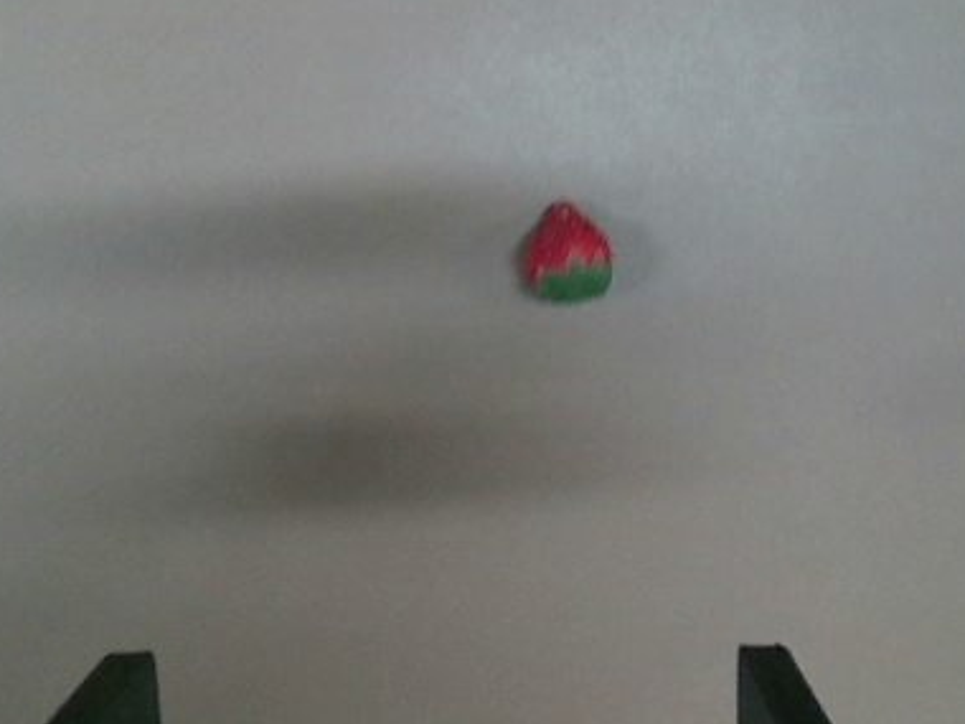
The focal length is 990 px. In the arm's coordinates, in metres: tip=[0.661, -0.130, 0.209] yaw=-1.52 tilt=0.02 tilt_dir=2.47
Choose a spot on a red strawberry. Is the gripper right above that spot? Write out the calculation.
Red strawberry: at (565, 265)
Spot straight below the gripper: (490, 382)
Gap right in the image ≈ 0.027 m
Gap up in the image ≈ 0.048 m
Image right, in the arm's axes = (cos(yaw), sin(yaw)) = (cos(-1.52), sin(-1.52)) = (0.051, -0.999)
Image up, in the arm's axes = (-sin(yaw), cos(yaw)) = (0.999, 0.051)
Move = gap right * image right + gap up * image up = 0.027 * (0.051, -0.999) + 0.048 * (0.999, 0.051) = (0.049, -0.025) m
New position = tip + move = (0.661, -0.130) + (0.049, -0.025) = (0.710, -0.155) m
Distance to move = sqrt(0.049^2 + (-0.025)^2) = 0.055 m
Lined up (within 0.02 m)? 0.055 >= 0.02, so no
